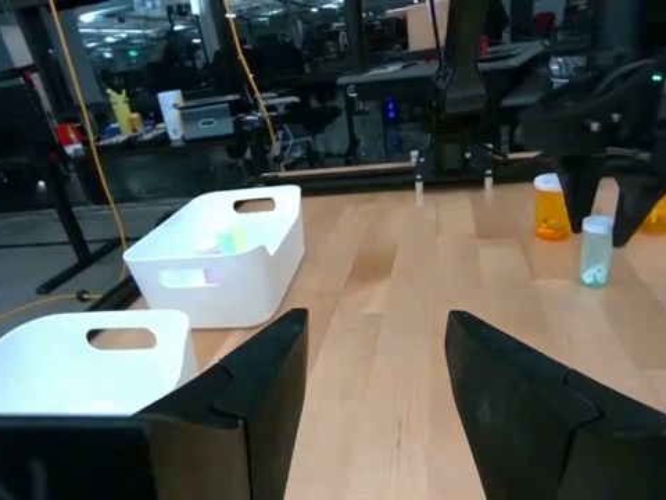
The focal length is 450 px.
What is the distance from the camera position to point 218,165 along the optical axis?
310.2cm

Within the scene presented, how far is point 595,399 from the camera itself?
63 mm

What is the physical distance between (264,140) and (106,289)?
1.177 m

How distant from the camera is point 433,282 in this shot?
46.9 centimetres

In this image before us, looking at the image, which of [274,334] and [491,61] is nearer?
[274,334]

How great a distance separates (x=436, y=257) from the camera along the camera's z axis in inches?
20.38

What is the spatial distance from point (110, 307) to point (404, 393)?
1.108 feet

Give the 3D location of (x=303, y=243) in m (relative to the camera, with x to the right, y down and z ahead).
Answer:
(-0.037, -0.008, 0.558)

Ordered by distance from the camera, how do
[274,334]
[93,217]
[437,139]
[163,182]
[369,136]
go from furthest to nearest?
1. [93,217]
2. [163,182]
3. [369,136]
4. [437,139]
5. [274,334]

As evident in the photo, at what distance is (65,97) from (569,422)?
2.929 meters

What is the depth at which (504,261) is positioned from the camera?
1.600 ft

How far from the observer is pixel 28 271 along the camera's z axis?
2.809 metres

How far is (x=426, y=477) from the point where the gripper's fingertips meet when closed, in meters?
0.198

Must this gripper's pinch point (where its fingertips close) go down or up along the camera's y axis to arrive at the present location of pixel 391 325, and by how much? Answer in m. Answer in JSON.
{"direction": "down", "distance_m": 0.049}

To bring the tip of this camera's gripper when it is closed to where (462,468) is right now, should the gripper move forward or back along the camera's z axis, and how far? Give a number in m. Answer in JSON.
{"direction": "forward", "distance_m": 0.156}

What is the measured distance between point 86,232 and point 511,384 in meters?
3.692

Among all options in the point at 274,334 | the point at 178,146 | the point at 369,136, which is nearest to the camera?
the point at 274,334

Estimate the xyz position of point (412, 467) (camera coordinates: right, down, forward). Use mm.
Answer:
(49, 133, 271)

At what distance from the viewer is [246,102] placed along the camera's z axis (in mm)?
2023

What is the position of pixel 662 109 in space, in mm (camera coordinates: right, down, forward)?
(257, -110, 345)

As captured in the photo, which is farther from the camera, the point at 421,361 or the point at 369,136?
the point at 369,136

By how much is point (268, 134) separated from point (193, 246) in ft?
5.626

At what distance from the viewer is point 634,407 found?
6.1 cm

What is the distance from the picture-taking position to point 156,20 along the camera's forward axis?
2897 millimetres

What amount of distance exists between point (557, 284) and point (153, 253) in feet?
1.321

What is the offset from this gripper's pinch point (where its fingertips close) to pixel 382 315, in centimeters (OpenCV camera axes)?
(3.5, 4.2, 31.6)

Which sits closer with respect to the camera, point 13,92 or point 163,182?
point 13,92
